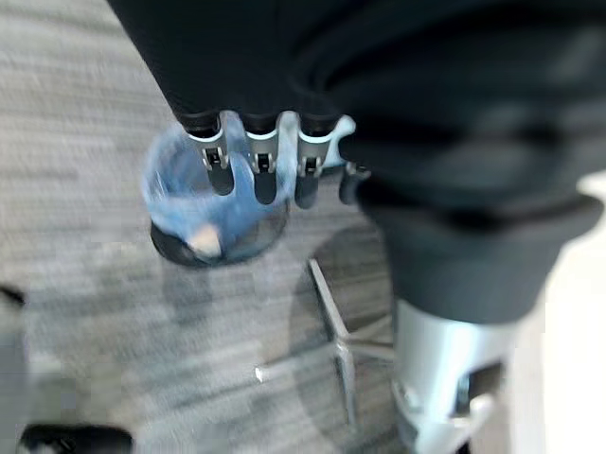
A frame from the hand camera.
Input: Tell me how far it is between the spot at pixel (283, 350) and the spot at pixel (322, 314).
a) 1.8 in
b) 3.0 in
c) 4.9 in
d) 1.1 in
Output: c
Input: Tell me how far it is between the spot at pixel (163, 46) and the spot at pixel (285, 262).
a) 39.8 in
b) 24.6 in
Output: b
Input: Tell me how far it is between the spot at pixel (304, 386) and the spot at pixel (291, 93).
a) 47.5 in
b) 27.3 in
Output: b
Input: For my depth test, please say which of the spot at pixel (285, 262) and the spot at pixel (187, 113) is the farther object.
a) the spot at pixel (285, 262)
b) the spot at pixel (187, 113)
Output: a
